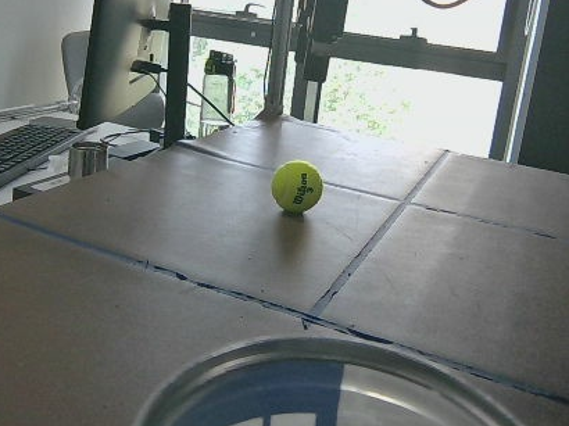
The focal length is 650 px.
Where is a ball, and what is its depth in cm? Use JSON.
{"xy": [296, 183], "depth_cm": 82.0}
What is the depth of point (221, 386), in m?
0.47
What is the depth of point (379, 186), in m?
1.01
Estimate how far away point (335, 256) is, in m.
0.73
